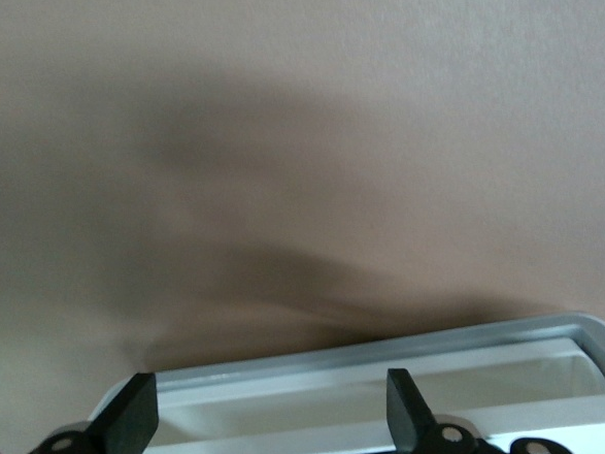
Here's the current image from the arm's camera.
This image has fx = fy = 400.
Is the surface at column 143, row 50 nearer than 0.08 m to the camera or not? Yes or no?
No.
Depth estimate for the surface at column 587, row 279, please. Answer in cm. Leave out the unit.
20.7
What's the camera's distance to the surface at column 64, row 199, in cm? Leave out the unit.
21.4
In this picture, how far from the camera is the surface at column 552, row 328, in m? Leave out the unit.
0.205
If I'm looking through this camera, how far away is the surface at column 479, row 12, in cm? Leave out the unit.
16.4
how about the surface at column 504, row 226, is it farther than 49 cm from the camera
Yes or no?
No.
